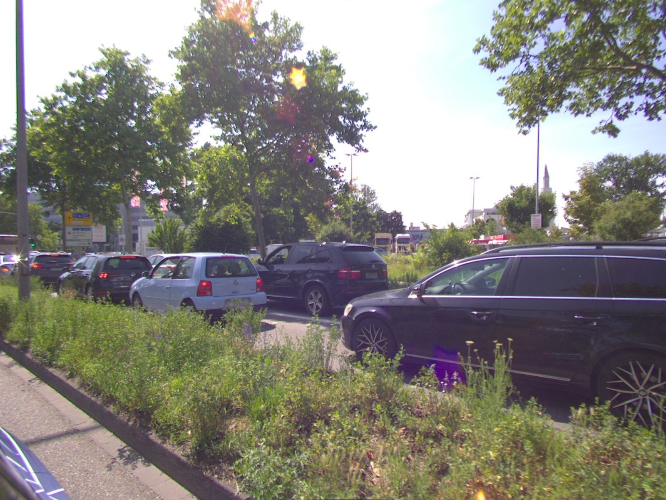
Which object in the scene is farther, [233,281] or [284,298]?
[284,298]

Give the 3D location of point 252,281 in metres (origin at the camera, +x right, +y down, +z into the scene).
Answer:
(-1.62, 0.62, 8.44)

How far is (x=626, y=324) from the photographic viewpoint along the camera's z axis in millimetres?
3205

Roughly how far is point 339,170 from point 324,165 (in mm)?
1693

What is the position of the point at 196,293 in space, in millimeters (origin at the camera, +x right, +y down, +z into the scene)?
(-2471, 761, 7680)

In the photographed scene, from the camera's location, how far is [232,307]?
8.03 m

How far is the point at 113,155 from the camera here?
2681 cm

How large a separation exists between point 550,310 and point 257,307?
19.2 ft

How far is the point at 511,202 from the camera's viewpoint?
38.4 m

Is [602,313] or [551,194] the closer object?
[602,313]

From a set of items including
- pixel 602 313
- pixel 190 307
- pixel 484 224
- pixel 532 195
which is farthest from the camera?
pixel 484 224

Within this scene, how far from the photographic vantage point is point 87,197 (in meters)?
35.9

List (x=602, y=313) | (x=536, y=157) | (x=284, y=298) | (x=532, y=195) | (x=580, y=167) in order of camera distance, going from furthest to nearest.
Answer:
(x=532, y=195), (x=536, y=157), (x=580, y=167), (x=284, y=298), (x=602, y=313)

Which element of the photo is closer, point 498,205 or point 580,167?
point 580,167

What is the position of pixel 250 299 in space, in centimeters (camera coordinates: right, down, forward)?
(-161, 95, 830)

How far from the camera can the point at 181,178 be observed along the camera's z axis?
90.8ft

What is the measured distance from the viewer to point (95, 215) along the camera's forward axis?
37.3 meters

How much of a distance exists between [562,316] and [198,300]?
6.04 meters

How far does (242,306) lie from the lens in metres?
8.13

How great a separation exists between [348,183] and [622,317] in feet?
52.2

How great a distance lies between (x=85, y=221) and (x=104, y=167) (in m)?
10.9

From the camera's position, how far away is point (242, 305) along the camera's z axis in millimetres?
8086

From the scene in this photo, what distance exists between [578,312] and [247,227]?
34231 millimetres
